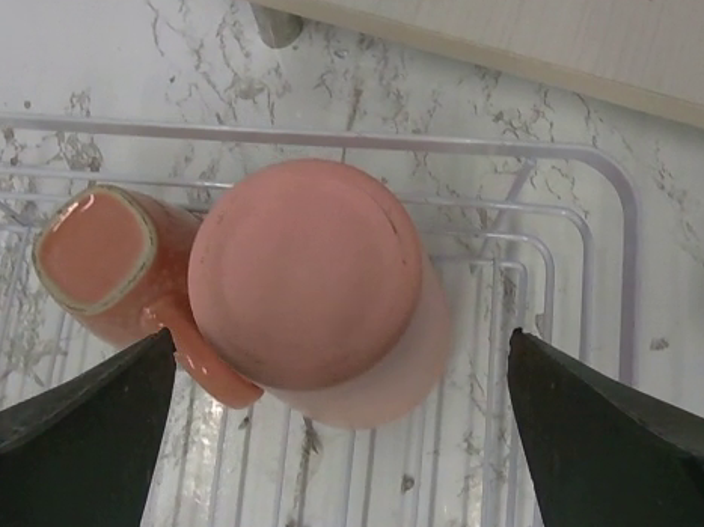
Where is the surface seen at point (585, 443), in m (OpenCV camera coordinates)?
(0.041, 0.031, 0.102)

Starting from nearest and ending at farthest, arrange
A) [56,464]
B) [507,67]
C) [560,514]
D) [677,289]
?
1. [56,464]
2. [560,514]
3. [507,67]
4. [677,289]

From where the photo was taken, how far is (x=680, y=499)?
0.07 metres

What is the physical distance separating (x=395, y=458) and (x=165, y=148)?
0.20 meters

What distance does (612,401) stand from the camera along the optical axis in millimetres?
98

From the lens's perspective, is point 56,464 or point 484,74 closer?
point 56,464

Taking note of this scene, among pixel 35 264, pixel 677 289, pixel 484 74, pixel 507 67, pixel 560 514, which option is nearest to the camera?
pixel 560 514

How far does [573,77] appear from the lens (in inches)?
9.86

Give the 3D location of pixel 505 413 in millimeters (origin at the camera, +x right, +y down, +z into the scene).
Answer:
(74, 72, 283)

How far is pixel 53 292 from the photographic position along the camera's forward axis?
0.20m

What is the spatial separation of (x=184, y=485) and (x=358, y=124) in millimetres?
205

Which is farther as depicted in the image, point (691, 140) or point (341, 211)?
point (691, 140)

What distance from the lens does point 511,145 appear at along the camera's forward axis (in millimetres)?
187

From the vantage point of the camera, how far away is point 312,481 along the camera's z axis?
0.28m

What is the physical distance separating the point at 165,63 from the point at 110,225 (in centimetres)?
16.6

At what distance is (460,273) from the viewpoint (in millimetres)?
298

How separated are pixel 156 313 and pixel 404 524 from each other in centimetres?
15.8

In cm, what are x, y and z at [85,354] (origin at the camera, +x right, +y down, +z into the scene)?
(-13.8, 4.7, 30.1)

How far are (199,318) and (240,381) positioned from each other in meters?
0.08

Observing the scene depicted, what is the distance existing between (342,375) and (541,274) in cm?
18.2

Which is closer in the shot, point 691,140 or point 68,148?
point 691,140

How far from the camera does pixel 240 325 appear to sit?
14.6 cm

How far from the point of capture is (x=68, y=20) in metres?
0.34
